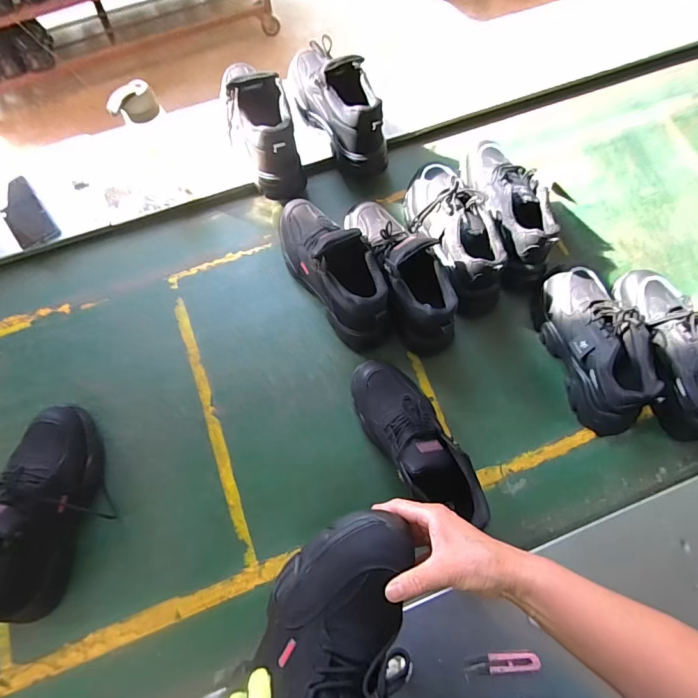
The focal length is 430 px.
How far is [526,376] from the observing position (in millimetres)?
776

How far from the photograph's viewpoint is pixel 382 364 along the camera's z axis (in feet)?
2.349

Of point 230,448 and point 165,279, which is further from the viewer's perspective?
point 165,279

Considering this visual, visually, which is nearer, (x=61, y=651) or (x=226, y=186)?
(x=61, y=651)

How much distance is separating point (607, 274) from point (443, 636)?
2.352 ft

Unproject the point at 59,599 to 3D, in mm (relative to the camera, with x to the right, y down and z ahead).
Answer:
(-430, 372, 634)

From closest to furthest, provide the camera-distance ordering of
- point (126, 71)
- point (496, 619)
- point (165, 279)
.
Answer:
point (496, 619) → point (165, 279) → point (126, 71)

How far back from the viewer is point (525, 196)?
74.1 centimetres

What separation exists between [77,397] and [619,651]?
81.1 centimetres

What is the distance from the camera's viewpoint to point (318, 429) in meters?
0.735

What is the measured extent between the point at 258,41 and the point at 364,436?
2.184 metres

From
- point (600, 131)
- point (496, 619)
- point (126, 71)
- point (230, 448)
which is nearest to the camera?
point (496, 619)

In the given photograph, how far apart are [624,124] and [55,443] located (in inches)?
50.85

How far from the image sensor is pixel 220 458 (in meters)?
0.709

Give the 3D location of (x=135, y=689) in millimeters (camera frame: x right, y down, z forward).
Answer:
(-308, 491, 614)

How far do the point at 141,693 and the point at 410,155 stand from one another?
1.068m

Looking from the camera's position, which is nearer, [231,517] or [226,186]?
[231,517]

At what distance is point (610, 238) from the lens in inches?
35.11

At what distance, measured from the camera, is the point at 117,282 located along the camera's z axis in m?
0.811

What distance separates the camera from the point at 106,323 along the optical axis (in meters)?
0.784

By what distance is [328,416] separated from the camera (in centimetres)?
74.0

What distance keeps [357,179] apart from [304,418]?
1.650 ft

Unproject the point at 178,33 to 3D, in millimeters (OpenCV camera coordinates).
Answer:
(-812, -1504, 2031)
